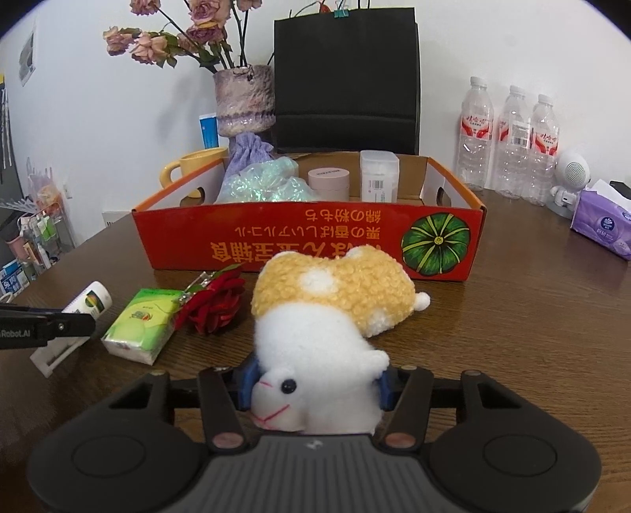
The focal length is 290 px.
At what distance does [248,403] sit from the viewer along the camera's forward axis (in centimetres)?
9.8

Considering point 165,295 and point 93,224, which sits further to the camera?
point 93,224

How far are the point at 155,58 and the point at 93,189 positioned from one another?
94.5 centimetres

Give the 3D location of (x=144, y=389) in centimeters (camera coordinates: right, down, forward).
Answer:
(-5.3, 3.2, 7.6)

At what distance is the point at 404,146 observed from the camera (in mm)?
422

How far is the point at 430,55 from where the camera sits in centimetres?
40.2

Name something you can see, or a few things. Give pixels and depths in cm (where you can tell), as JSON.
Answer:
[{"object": "red box", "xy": [275, 245]}, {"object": "clear container", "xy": [379, 175]}, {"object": "plush toy", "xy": [335, 315], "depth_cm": 13.0}, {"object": "pink jar", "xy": [329, 182], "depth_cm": 35.3}]

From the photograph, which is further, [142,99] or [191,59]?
[142,99]

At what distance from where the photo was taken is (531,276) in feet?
0.823

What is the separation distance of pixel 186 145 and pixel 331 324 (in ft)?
2.672

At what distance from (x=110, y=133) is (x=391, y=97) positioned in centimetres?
100.4

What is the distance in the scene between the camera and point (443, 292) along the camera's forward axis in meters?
0.237

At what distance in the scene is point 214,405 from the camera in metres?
0.071

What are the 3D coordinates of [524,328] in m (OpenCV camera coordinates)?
(0.171, 0.036, 0.193)

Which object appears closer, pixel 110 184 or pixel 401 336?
pixel 401 336

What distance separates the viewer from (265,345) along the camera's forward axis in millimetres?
123

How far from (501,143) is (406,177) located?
23.7 centimetres

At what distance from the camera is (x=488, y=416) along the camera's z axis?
0.191 feet
